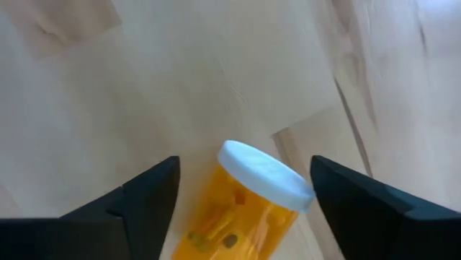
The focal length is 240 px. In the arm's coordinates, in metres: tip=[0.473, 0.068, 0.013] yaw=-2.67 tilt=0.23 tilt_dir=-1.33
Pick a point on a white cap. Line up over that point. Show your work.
White cap: pixel (264, 175)
Where the gripper would land: (252, 170)
Offset right in the picture ≈ 0.002 m
Offset up in the picture ≈ 0.002 m
Picture right, in the arm's axes = (cos(yaw), sin(yaw)) = (cos(-2.67), sin(-2.67)) = (-0.891, -0.454)
Picture up, in the arm's axes = (-sin(yaw), cos(yaw)) = (0.454, -0.891)
Move = offset right × picture right + offset up × picture up = 0.002 × (-0.891, -0.454) + 0.002 × (0.454, -0.891) = (-0.001, -0.003) m
New position = tip + move = (0.473, 0.068) + (-0.001, -0.003) = (0.472, 0.065) m
Distance to move = √((-0.001)² + (-0.003)²) = 0.003 m
Lined up before the move (within 0.02 m)? 0.003 < 0.02, so yes
